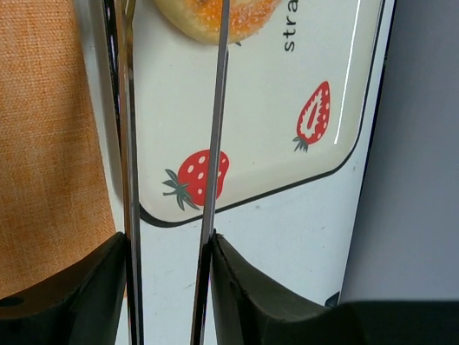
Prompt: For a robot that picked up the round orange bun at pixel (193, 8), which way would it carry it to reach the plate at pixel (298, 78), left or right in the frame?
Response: right

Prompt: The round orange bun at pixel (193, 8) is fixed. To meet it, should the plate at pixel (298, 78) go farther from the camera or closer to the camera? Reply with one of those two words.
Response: closer

